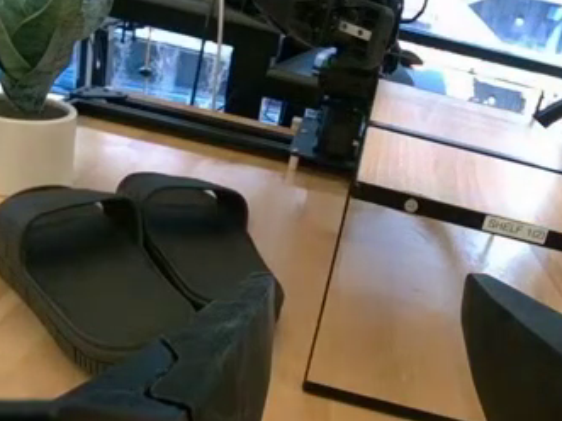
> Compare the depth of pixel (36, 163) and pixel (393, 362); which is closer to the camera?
Pixel (393, 362)
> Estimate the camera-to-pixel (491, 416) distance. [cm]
9.1 centimetres
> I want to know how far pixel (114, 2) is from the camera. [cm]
114.1 centimetres
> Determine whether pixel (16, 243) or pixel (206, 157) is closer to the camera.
Pixel (16, 243)
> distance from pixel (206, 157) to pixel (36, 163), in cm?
23.7 centimetres
